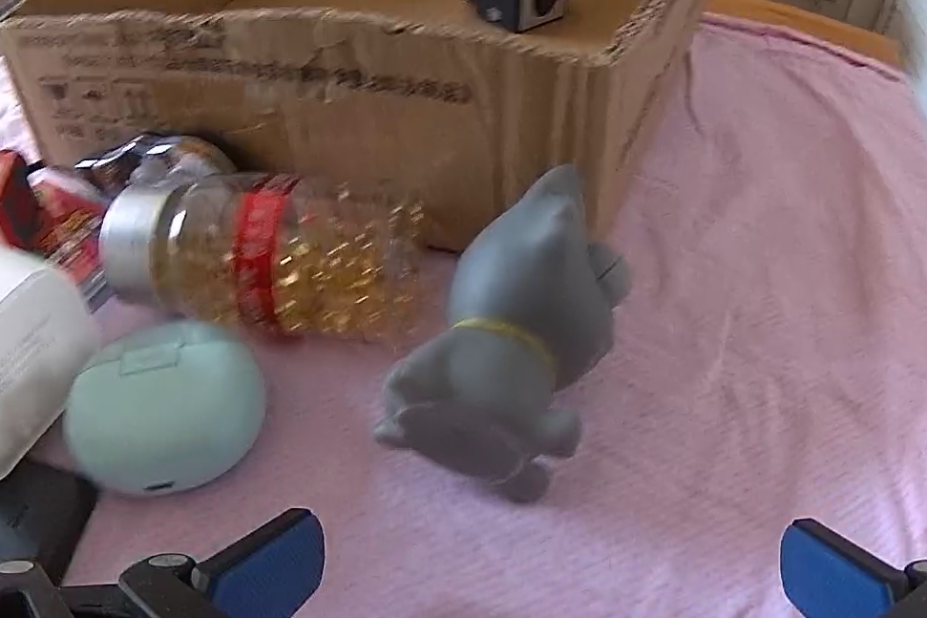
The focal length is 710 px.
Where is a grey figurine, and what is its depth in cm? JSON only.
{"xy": [533, 297], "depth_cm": 16.1}
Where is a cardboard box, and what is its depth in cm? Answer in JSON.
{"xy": [364, 73], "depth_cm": 17.6}
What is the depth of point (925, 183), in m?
0.280
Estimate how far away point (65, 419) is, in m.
0.161
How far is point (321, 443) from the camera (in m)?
0.179
